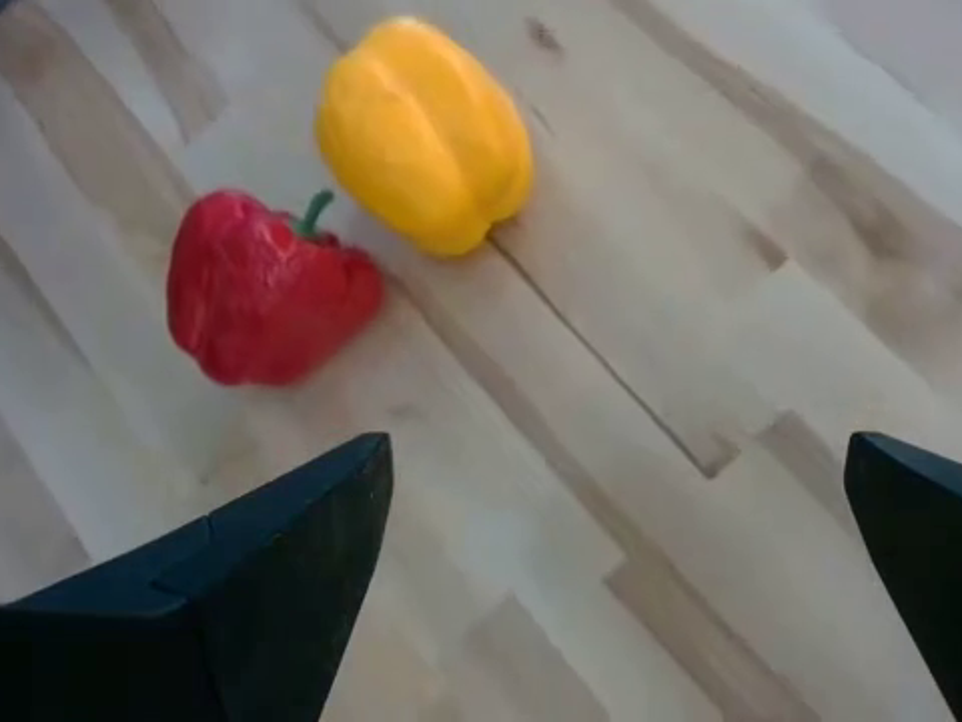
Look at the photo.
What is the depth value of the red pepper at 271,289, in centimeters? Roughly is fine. I'd estimate 23 cm.
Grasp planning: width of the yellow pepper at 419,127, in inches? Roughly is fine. Probably around 3 in.
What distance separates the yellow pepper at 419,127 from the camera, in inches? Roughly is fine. 9 in, roughly.
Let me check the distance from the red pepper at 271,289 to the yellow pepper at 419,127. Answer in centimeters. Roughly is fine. It comes to 8 cm.
